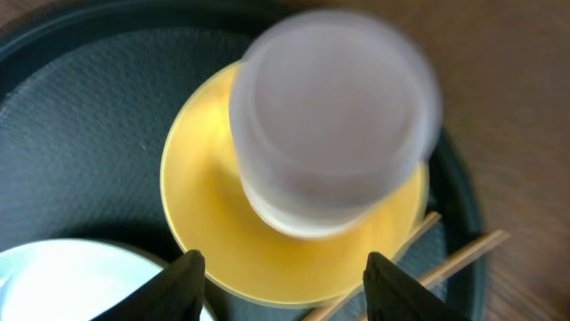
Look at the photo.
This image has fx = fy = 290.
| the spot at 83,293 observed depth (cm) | 19.4 |
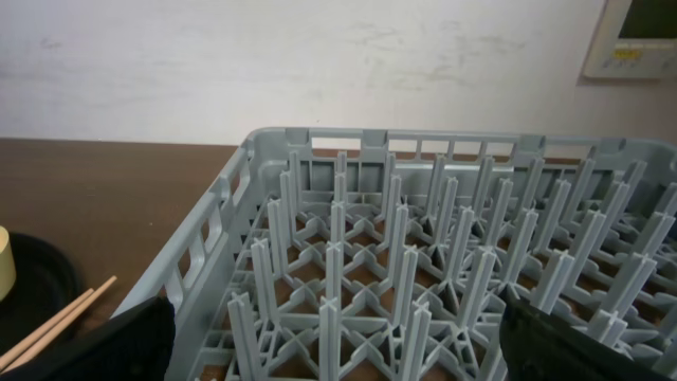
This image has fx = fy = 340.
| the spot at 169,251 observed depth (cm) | 22.4 |
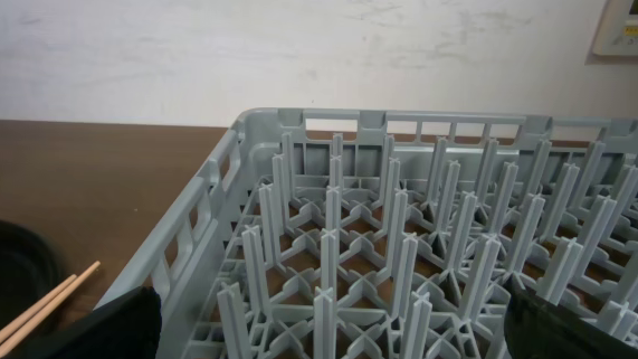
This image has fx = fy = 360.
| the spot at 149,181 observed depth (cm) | 48.8 |
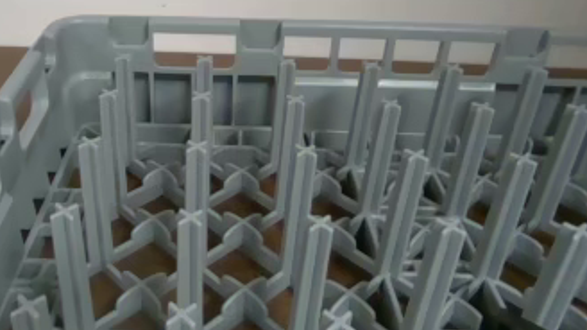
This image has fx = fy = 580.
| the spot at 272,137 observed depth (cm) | 42.8 |
